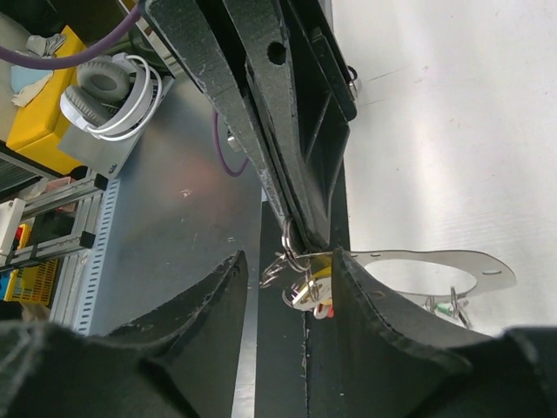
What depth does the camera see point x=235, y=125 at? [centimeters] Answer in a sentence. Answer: Along the camera's viewing axis, point x=235, y=125 is 16.6 centimeters out.
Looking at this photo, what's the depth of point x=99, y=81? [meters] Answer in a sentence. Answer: The distance between the lens and point x=99, y=81 is 0.791 meters.
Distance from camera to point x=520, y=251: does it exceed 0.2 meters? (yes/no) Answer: yes
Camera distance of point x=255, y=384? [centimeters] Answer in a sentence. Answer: Point x=255, y=384 appears at a camera distance of 43.8 centimeters.
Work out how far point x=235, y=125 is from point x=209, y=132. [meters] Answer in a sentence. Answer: The straight-line distance between point x=235, y=125 and point x=209, y=132 is 0.519 meters.
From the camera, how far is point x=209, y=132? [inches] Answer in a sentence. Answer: Relative to the camera, point x=209, y=132 sits at a depth of 26.2 inches.
